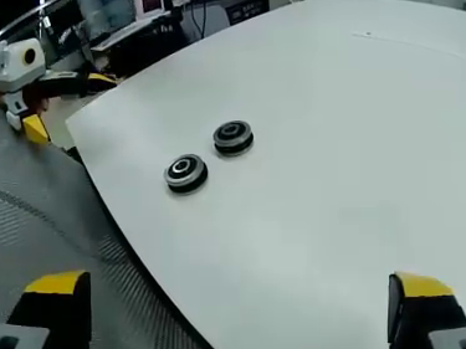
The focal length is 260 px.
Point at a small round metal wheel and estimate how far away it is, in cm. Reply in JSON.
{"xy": [188, 172], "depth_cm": 25.0}
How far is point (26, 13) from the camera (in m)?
3.316
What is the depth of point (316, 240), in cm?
17.9
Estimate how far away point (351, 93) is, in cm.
31.5
